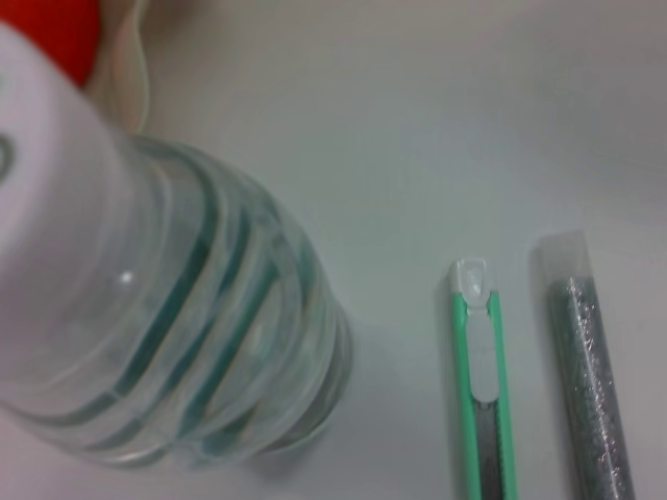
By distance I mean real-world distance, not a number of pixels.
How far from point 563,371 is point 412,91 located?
0.384 feet

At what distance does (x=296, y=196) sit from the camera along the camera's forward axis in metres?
0.241

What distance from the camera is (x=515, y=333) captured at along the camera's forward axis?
0.716 ft

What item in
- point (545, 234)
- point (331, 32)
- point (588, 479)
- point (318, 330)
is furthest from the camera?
point (331, 32)

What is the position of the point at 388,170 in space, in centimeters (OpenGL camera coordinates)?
(2.3, 3.1, -23.9)

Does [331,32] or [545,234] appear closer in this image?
[545,234]

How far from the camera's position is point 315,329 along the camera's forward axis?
12.5 centimetres

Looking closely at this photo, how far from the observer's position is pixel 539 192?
0.230 metres

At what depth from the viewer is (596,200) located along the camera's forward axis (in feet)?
0.745

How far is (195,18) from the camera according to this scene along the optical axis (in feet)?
0.878

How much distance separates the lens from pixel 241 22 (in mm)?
264

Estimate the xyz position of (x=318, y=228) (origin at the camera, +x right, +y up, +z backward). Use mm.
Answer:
(-3, 9, -237)

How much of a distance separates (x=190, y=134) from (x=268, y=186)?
4.0 centimetres

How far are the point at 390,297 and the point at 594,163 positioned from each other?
0.290 ft

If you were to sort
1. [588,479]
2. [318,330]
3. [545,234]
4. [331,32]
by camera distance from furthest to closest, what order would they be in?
[331,32]
[545,234]
[588,479]
[318,330]

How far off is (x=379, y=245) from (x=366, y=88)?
0.212 feet

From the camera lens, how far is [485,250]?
22.7 centimetres

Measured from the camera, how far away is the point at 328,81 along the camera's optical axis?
25.2cm

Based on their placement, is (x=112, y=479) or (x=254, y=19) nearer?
(x=112, y=479)

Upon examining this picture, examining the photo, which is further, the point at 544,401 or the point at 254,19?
the point at 254,19

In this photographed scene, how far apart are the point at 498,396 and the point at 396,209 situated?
7.5 centimetres

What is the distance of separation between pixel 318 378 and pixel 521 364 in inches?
4.09

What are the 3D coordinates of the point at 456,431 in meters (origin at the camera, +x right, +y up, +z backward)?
(0.043, -0.060, -0.213)
